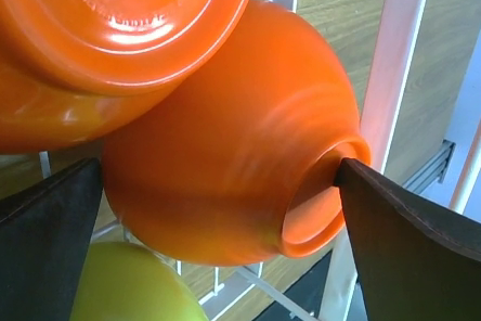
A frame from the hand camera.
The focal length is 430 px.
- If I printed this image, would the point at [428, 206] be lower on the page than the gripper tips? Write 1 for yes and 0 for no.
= 1
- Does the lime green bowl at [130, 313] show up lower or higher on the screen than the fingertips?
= lower
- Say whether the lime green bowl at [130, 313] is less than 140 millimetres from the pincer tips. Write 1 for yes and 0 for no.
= 1
